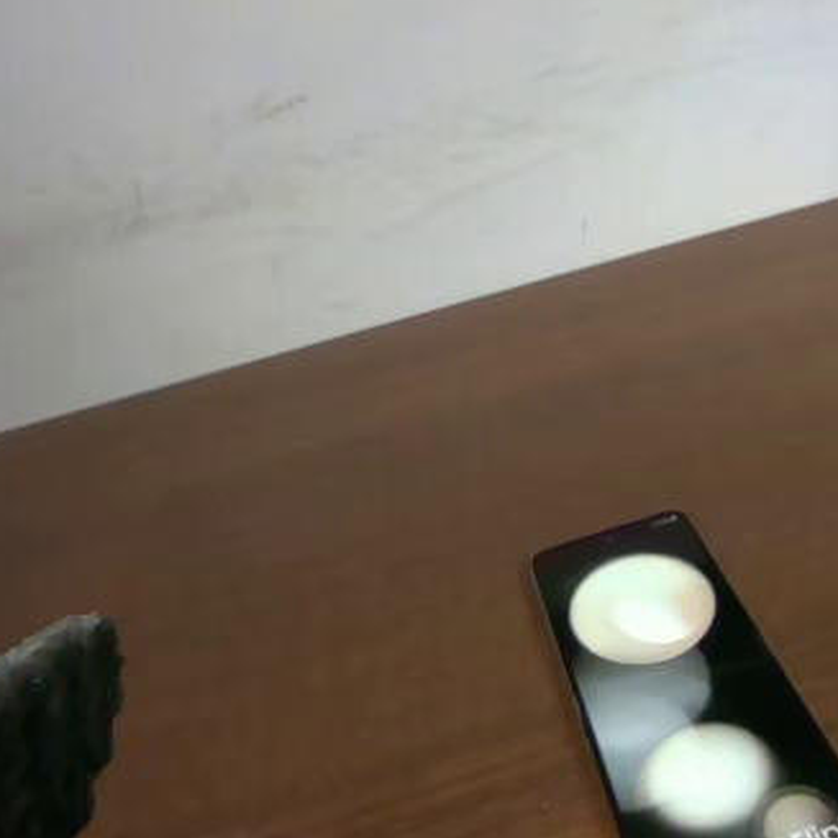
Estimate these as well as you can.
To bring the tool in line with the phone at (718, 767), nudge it right.
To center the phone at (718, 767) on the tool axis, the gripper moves 2.5 inches right and 5.9 inches down.
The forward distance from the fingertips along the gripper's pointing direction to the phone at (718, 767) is 4.3 inches.
